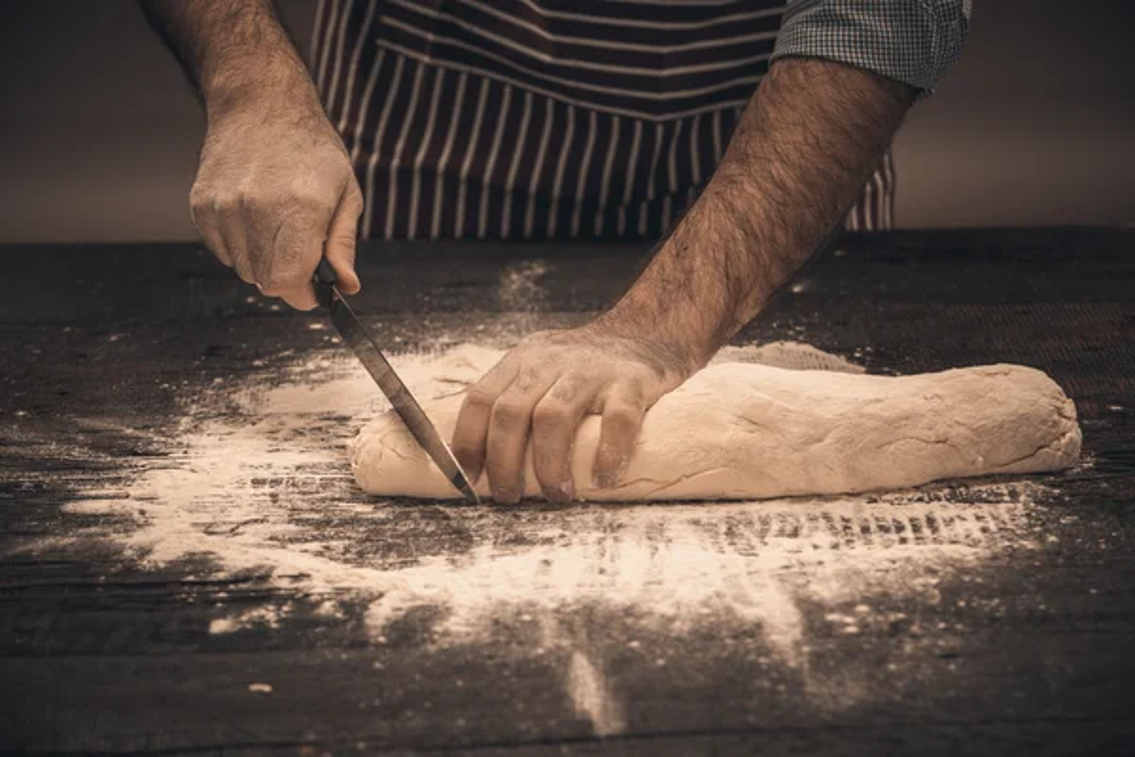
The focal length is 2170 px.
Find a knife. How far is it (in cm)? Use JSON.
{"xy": [388, 379], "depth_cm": 127.7}
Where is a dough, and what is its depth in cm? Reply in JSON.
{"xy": [787, 438], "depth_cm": 124.7}
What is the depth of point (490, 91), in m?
1.684
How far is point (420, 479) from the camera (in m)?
1.247
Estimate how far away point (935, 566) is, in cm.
115.2
